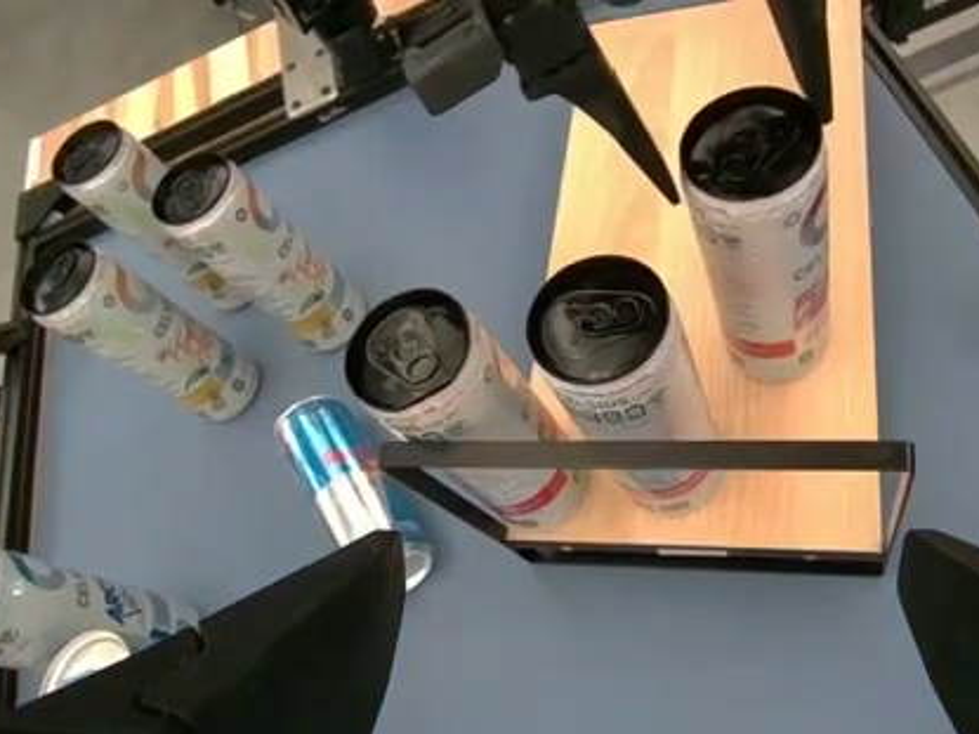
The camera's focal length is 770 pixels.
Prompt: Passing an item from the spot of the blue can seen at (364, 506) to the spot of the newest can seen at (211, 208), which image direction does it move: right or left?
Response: Left.

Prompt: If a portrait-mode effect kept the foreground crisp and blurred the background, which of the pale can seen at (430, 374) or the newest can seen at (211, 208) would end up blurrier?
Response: The newest can.

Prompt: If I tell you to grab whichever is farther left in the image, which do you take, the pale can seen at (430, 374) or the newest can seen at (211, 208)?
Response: The newest can.

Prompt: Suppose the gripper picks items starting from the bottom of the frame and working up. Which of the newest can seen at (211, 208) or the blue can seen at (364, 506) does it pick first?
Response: The blue can.

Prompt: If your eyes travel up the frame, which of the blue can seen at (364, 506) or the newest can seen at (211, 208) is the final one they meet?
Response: The newest can.

